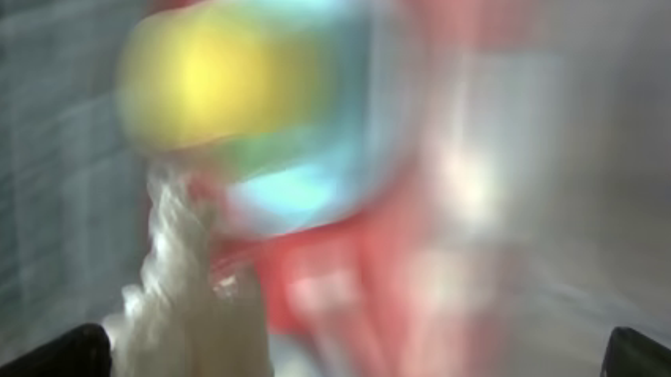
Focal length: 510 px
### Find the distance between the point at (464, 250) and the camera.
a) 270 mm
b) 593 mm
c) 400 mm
a

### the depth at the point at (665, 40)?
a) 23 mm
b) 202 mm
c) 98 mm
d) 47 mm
b

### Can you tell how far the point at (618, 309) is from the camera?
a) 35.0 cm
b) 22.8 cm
b

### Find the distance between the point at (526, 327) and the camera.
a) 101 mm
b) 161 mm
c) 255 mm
c

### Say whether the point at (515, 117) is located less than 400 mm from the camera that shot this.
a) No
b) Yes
b

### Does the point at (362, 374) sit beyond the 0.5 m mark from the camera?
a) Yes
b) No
b

